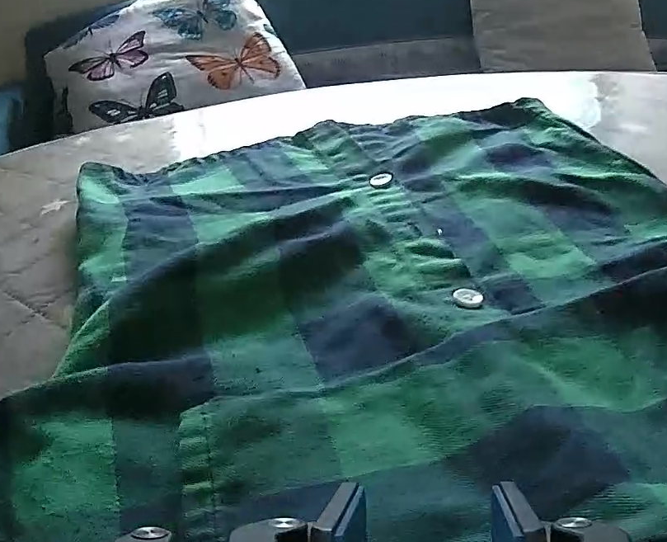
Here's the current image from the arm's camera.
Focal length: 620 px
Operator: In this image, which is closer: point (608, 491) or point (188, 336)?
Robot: Point (608, 491)
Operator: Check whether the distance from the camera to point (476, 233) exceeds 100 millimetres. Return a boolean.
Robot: True
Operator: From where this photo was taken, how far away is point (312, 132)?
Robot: 449 millimetres
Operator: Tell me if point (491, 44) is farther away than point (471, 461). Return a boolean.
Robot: True
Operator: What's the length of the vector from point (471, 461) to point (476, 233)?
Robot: 163 millimetres
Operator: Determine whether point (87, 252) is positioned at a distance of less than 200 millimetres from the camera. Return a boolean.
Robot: False
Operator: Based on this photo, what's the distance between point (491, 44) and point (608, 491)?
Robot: 1846 millimetres
